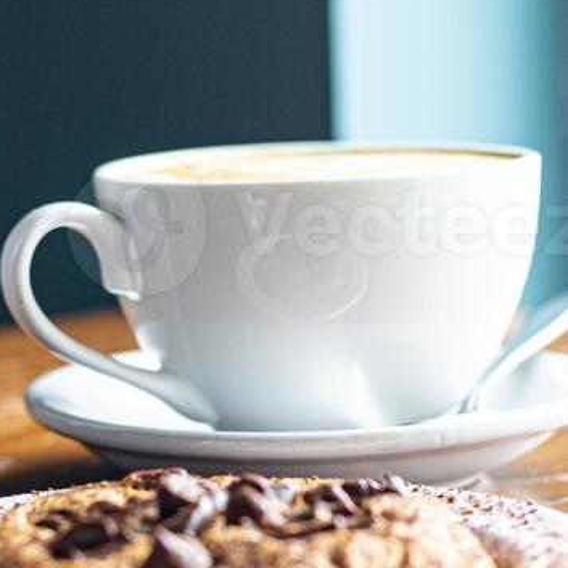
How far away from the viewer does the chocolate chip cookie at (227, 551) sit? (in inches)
23.8
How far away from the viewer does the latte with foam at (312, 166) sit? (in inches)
32.9
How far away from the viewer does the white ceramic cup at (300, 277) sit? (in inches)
29.4
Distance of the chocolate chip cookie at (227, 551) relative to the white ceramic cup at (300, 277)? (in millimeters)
155
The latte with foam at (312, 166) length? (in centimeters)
10.2
